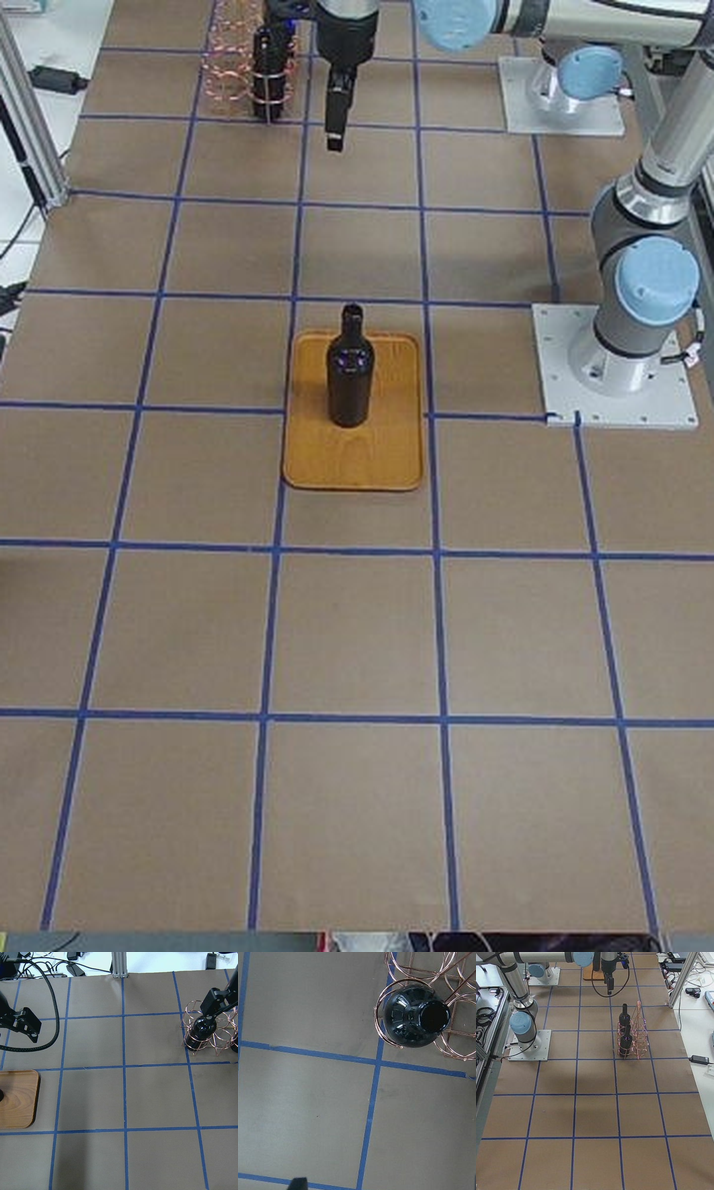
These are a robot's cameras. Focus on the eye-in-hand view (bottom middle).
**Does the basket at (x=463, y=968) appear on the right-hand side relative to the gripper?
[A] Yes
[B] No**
A

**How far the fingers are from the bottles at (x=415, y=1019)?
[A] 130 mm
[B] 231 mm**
A

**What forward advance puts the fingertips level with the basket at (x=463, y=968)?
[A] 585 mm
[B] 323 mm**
B

